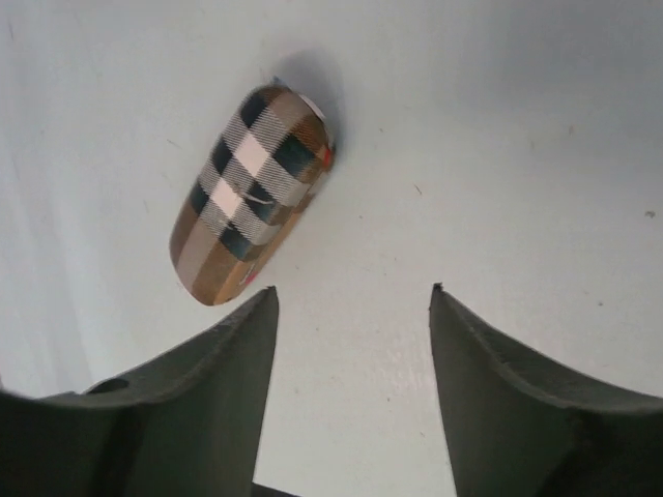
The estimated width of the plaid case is 61 mm.
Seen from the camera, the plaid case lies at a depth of 237 mm.
